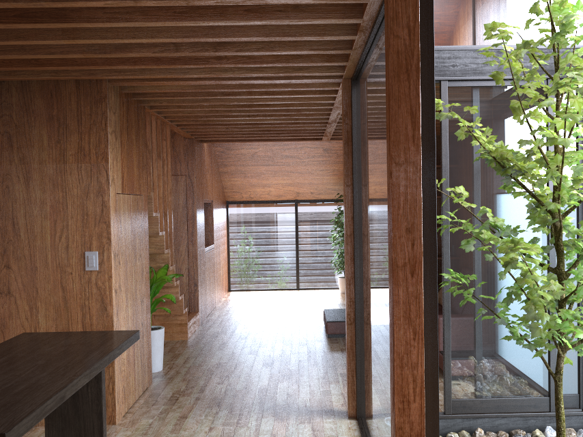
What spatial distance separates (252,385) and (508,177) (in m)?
2.78

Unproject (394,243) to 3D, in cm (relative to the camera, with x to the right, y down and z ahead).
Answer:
(34, 8, 198)

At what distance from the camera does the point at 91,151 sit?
4.07m

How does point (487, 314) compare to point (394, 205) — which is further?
point (487, 314)

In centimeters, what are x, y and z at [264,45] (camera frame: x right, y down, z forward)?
(-15, -95, 332)

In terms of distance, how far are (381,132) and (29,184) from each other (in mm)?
2524

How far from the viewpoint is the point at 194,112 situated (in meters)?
5.49

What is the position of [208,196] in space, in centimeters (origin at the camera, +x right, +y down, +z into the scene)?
(-114, -31, 840)

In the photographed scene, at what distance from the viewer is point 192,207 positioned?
24.3ft

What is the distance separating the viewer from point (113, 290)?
410 centimetres

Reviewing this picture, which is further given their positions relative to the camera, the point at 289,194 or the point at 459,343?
the point at 289,194

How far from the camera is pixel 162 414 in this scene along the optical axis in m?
4.29

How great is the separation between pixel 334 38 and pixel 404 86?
1.21m

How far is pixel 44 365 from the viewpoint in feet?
9.50

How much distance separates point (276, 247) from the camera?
10454 millimetres

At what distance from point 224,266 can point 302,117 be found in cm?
470

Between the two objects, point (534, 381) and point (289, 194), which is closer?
point (534, 381)

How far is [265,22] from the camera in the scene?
9.17 feet

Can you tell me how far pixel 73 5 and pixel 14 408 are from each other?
161 cm

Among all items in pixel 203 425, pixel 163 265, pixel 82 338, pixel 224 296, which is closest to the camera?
pixel 82 338

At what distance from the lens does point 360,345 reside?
4033mm

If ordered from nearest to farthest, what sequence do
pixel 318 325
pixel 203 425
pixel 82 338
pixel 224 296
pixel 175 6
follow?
pixel 175 6
pixel 82 338
pixel 203 425
pixel 318 325
pixel 224 296

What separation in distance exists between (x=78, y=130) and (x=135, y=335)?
145 cm
